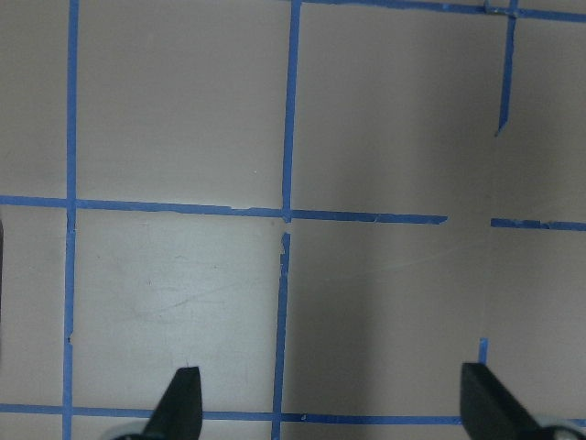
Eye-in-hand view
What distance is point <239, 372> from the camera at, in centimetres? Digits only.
49.4
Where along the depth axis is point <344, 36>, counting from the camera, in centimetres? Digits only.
47.4
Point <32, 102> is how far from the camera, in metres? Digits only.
0.465
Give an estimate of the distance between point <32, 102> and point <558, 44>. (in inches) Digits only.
23.4
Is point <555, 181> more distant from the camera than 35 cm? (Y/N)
Y
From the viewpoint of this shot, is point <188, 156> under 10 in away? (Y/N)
N
